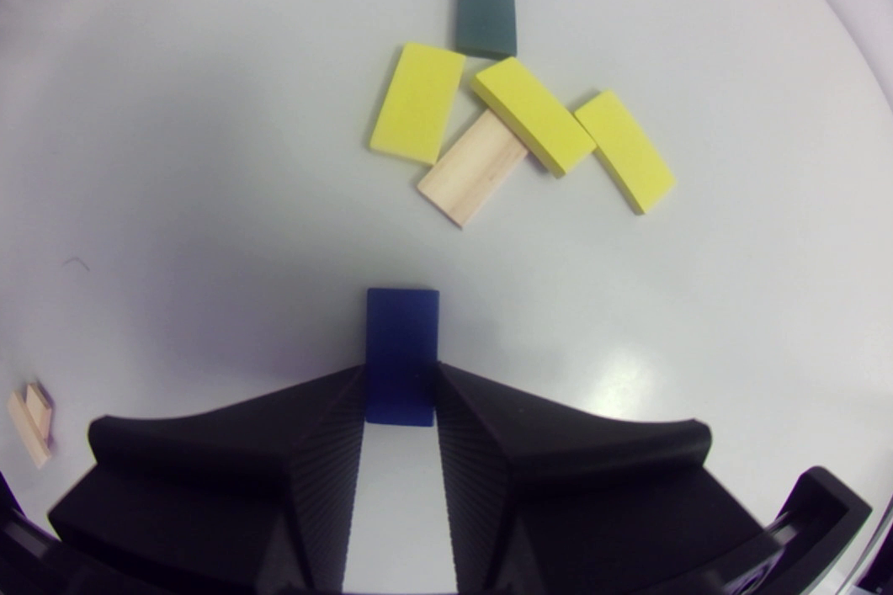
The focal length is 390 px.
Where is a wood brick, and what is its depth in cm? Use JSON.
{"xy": [470, 169], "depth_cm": 11.3}
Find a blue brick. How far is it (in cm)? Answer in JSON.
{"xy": [402, 326], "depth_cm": 12.4}
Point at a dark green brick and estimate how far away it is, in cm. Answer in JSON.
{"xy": [486, 22], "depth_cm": 11.2}
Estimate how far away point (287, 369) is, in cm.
11.8
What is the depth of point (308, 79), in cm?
11.9
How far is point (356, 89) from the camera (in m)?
0.119
